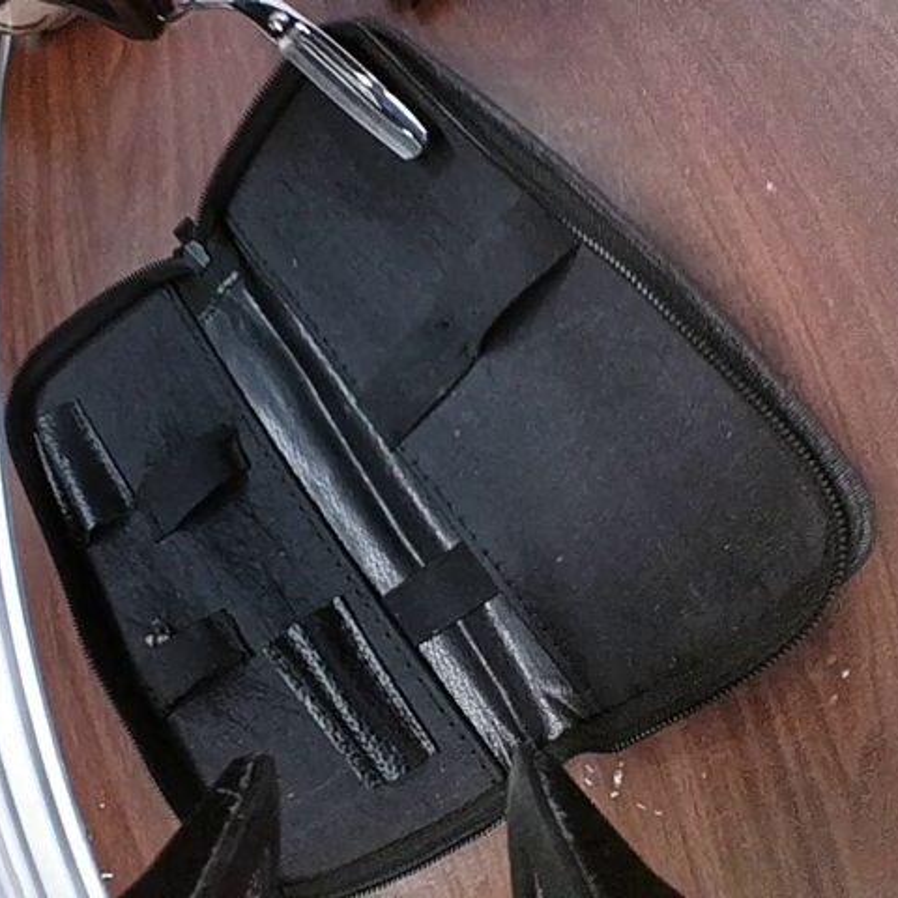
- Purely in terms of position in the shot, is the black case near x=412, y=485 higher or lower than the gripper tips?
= higher
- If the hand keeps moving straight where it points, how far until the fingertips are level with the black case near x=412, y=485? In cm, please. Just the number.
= 9.8
